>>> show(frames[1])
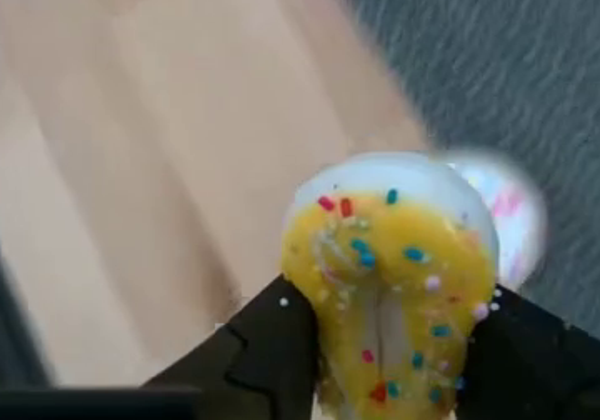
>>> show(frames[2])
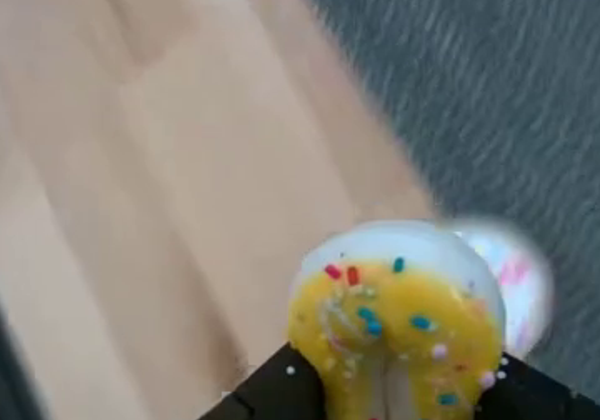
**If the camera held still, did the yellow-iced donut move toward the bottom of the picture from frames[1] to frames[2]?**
yes

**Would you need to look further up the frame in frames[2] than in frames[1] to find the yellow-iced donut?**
no

